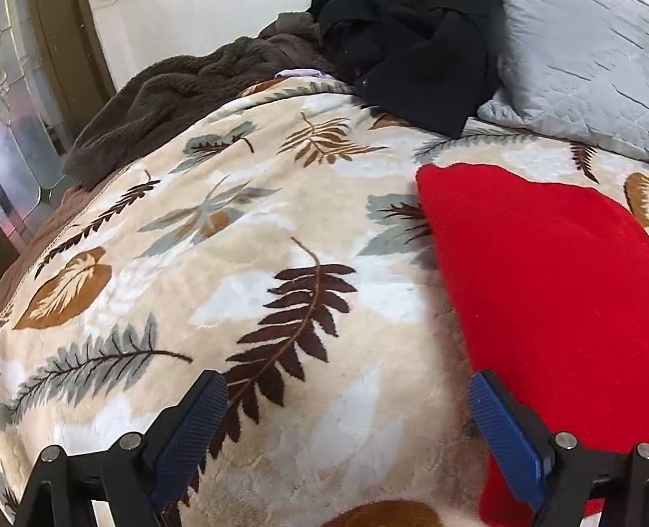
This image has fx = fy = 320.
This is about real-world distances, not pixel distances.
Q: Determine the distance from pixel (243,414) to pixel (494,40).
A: 546 millimeters
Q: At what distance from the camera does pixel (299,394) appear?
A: 175 millimeters
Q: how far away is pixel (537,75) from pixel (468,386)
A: 444 millimeters
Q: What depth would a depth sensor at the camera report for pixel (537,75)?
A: 330 millimeters
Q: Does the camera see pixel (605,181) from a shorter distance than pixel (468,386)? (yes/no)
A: no
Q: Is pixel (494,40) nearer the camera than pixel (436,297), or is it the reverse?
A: pixel (436,297)
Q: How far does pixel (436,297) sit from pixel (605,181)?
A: 324 millimeters
